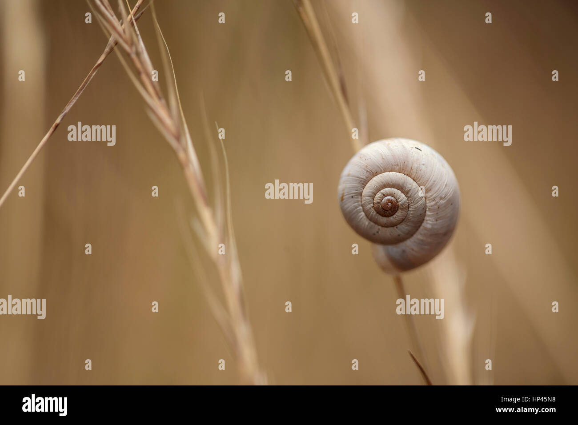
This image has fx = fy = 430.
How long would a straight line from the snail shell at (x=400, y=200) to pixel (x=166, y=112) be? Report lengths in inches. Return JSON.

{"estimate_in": 1.0}

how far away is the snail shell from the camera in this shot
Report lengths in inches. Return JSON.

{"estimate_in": 1.8}

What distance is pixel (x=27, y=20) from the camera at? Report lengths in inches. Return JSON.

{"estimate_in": 2.3}

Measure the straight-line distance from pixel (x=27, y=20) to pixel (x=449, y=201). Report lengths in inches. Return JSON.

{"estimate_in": 2.3}

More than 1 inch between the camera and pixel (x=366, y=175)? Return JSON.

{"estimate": true}

